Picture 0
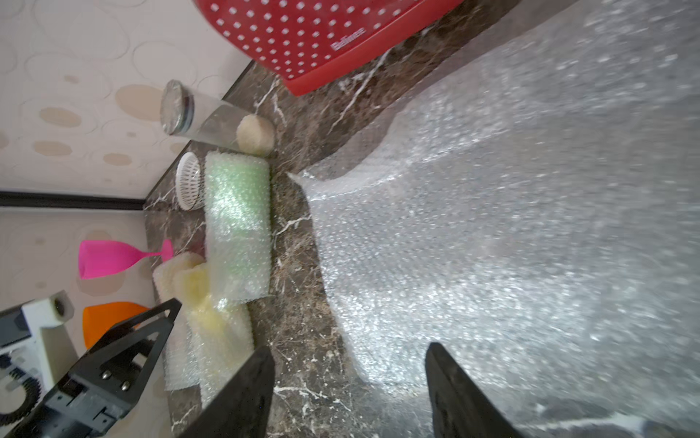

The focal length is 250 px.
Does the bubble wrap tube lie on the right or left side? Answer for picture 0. left
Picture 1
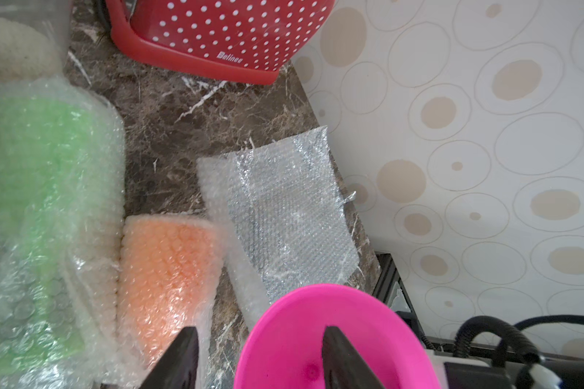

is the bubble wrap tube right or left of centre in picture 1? left
